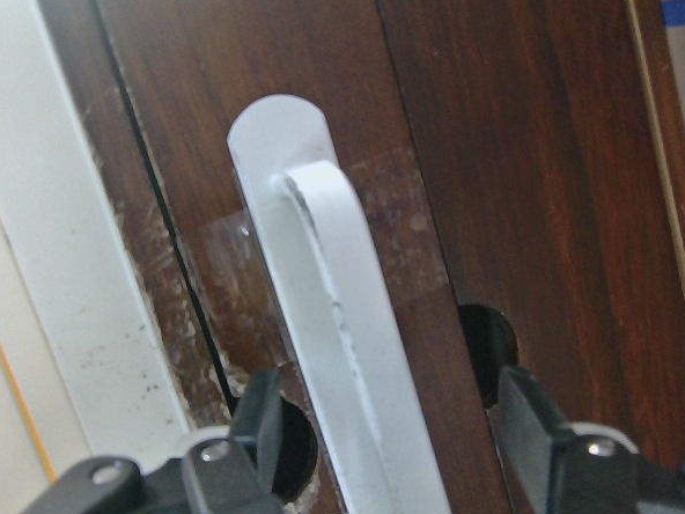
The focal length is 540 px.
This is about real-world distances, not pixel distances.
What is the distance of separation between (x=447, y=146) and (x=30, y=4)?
12.6 centimetres

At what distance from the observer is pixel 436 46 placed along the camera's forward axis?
175mm

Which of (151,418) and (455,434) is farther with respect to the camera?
(455,434)

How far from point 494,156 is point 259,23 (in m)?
0.087

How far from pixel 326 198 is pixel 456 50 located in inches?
3.19

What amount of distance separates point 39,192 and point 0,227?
0.54 inches

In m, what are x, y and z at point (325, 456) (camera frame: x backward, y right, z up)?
(-0.170, -0.005, -0.062)

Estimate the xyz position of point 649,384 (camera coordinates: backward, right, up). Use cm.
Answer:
(-21.0, 12.0, -5.0)

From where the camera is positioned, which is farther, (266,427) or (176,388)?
(176,388)

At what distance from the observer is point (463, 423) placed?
18.6cm

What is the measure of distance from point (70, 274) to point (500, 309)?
0.137 metres

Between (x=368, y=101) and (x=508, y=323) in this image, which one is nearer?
(x=368, y=101)

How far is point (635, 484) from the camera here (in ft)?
0.310

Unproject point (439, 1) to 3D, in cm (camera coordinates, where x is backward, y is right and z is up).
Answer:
(-17.4, 3.1, 8.3)

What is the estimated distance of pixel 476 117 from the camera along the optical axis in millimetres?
181

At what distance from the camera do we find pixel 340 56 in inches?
6.45

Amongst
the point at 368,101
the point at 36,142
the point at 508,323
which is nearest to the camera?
the point at 36,142

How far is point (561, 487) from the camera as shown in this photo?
0.084 meters

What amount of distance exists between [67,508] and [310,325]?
81 mm

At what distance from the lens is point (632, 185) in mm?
200

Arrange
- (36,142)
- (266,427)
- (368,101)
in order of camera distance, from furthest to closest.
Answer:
(368,101) > (36,142) > (266,427)

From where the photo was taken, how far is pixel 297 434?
0.169 metres

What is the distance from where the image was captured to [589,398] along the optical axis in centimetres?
20.3
